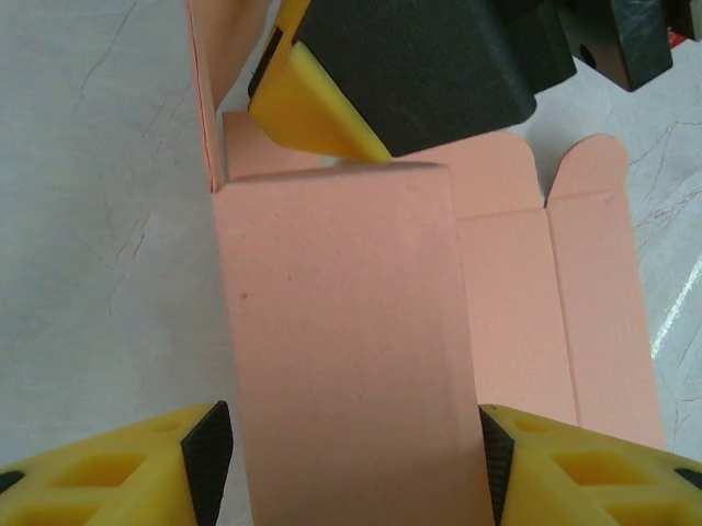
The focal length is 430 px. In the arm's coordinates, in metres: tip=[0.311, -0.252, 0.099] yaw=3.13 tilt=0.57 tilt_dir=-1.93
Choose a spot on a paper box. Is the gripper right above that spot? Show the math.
Paper box: pixel (340, 329)
Where the gripper would land: (348, 427)
Error right in the image ≈ -0.006 m
Error up in the image ≈ 0.022 m
Image right, in the arm's axes = (cos(yaw), sin(yaw)) = (cos(3.13), sin(3.13)) = (-1.000, 0.012)
Image up, in the arm's axes = (-sin(yaw), cos(yaw)) = (-0.012, -1.000)
Move = error right × image right + error up × image up = -0.006 × (-1.000, 0.012) + 0.022 × (-0.012, -1.000) = (0.006, -0.022) m
New position = tip + move = (0.311, -0.252) + (0.006, -0.022) = (0.317, -0.274) m
Length of the move = √(0.006² + (-0.022)²) = 0.023 m
Lined up (within 0.02 m)? 0.023 ≥ 0.02, so no
